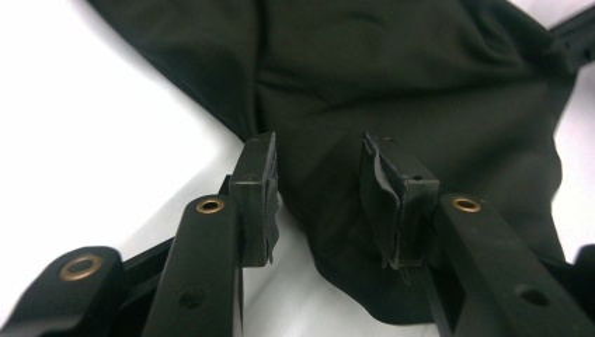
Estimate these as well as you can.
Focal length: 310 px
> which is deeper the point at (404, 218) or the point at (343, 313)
The point at (343, 313)
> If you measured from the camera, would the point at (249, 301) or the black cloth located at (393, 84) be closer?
The point at (249, 301)
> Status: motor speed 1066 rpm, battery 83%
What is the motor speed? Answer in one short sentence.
The motor speed is 1066 rpm.
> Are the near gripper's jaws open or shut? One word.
Open
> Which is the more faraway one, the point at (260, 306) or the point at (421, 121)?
The point at (421, 121)
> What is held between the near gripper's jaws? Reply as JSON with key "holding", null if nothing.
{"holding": null}
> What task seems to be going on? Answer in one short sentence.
A dark cloth is being handled, perhaps folded or spread, on a white surface.
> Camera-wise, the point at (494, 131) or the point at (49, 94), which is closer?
The point at (49, 94)
